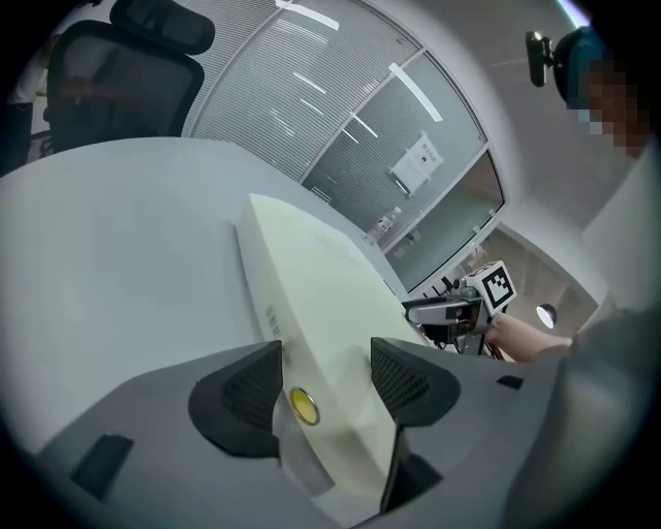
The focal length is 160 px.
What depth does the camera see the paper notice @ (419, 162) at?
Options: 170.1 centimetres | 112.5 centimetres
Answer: 112.5 centimetres
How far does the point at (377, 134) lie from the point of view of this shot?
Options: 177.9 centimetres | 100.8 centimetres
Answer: 100.8 centimetres
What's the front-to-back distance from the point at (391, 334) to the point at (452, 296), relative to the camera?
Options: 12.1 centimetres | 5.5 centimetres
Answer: 12.1 centimetres
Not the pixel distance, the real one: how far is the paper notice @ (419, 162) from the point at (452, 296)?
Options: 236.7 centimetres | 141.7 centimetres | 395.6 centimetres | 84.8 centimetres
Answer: 141.7 centimetres
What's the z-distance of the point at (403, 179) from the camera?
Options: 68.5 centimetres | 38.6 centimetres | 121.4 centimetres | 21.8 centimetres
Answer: 121.4 centimetres
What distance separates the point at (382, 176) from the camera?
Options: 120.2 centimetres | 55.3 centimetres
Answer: 120.2 centimetres
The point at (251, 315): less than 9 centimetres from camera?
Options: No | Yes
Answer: No
